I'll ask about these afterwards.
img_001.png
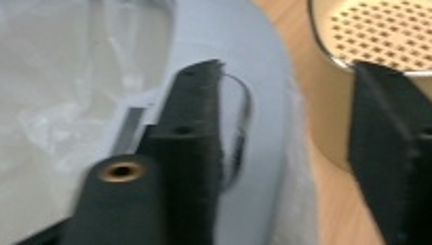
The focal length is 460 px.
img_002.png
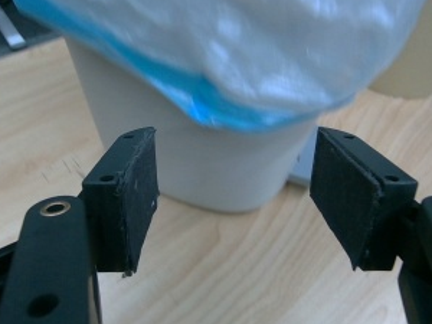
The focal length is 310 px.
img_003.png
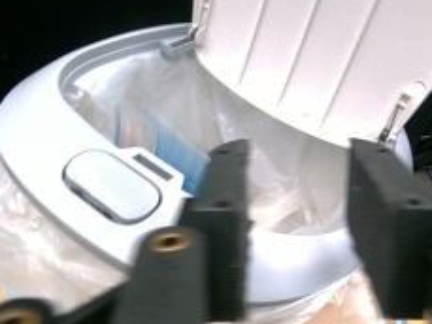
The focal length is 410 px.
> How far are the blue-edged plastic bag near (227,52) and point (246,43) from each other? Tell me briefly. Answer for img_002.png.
Estimated: 0.3 inches.
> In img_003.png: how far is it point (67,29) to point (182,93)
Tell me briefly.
Roughly 44.6 inches in a straight line.
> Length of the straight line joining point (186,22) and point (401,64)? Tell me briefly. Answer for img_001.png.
About 9.4 inches.
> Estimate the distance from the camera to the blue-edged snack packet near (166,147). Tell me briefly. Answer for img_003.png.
Close to 11.5 inches.
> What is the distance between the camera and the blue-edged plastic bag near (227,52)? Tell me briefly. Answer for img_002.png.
Roughly 4.9 inches.
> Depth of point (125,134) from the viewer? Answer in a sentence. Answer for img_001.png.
That's 4.5 inches.
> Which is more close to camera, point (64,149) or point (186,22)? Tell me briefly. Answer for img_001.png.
Point (186,22).
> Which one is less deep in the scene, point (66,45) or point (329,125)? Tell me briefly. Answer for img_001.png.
Point (66,45), I think.
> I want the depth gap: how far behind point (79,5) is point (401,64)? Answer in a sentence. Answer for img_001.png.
Point (401,64) is 5.2 inches farther back.
